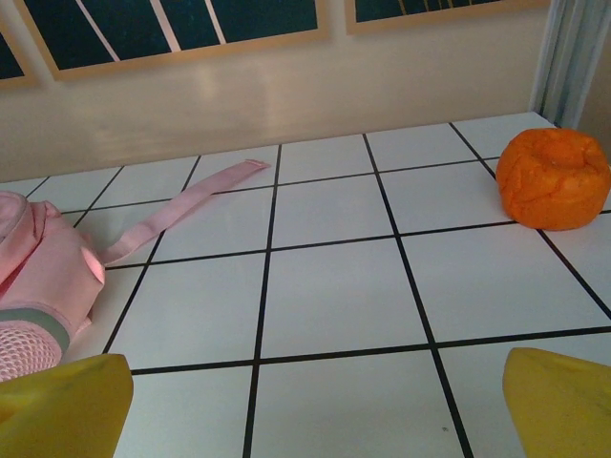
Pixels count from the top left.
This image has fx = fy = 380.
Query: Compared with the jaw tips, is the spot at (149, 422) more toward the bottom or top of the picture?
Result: Bottom
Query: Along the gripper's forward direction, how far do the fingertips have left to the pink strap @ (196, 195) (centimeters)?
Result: 27.6 centimeters
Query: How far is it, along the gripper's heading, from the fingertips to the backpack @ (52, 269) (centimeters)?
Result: 13.6 centimeters
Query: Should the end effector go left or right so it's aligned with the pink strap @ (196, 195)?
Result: Left
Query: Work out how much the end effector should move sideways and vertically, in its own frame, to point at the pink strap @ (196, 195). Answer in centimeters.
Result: 10.9 centimeters left and 5.8 centimeters down
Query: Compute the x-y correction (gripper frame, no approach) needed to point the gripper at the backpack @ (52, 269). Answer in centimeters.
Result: 16.6 centimeters left and 5.6 centimeters down
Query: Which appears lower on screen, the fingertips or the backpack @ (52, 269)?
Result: The fingertips
